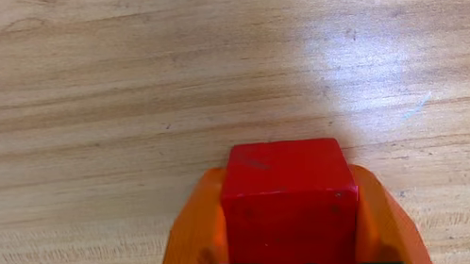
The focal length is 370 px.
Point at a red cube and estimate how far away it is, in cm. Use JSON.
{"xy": [288, 203], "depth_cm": 10.9}
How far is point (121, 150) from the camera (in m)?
0.147
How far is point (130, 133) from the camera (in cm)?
14.4
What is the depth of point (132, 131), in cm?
14.3
